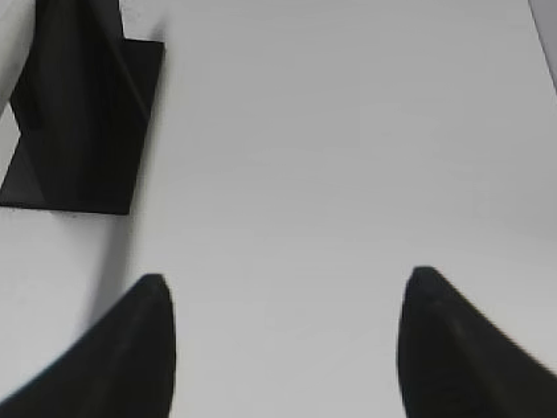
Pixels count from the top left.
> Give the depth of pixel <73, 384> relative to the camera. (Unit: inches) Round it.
Approx. 3in.
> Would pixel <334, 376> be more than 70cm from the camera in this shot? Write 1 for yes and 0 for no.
0
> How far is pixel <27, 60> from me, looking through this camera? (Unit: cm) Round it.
Approx. 31cm.
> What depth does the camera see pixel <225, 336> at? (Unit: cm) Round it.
Approx. 36cm.
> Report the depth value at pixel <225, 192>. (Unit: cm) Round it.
Approx. 42cm.
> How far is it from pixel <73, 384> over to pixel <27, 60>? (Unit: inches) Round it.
Approx. 10in.
